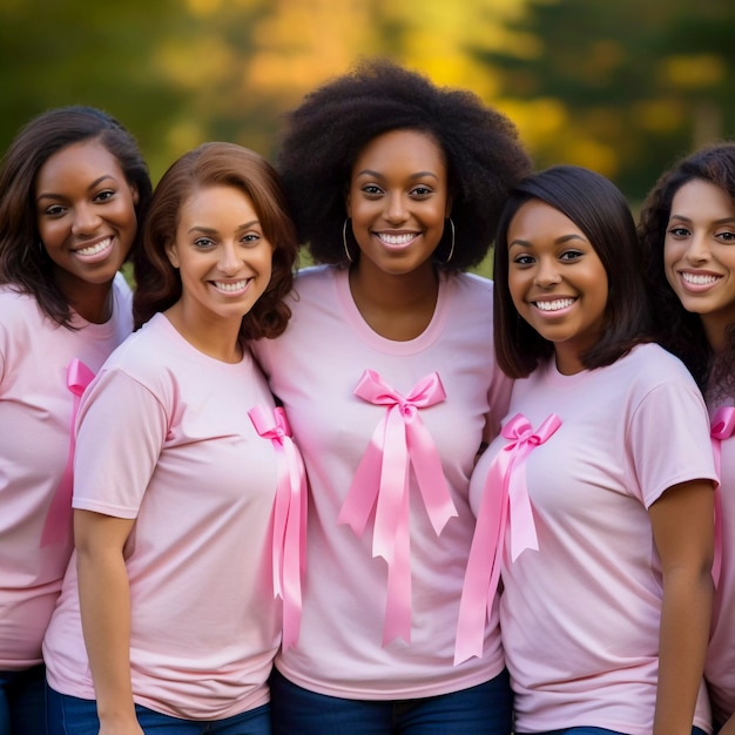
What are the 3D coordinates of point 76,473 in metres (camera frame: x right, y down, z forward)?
(-0.69, 0.25, 5.51)

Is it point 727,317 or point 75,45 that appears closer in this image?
point 727,317

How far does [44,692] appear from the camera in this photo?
6.11 meters

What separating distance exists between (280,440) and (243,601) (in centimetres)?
45

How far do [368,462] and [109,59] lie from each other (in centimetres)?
3255

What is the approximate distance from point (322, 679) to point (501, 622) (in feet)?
1.60

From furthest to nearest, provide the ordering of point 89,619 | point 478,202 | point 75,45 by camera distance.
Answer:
point 75,45 > point 478,202 > point 89,619

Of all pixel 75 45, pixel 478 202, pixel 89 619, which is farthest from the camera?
pixel 75 45

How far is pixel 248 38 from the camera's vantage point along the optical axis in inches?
1796

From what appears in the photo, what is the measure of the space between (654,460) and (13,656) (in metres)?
1.77

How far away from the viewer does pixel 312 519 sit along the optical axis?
20.4 feet

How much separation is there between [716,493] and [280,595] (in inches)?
45.1

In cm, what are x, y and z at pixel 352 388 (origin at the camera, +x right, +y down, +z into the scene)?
(-4, 5, 618)

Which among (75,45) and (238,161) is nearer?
(238,161)

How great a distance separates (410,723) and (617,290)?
4.06ft

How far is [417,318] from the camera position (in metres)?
6.52

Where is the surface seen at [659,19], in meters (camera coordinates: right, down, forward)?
(6.06, -7.23, 48.37)

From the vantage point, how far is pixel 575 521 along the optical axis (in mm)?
5578

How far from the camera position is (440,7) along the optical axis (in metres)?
44.9

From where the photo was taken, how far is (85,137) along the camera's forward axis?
20.5 feet

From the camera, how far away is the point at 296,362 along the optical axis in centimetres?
630

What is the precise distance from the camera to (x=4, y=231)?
6.16 metres
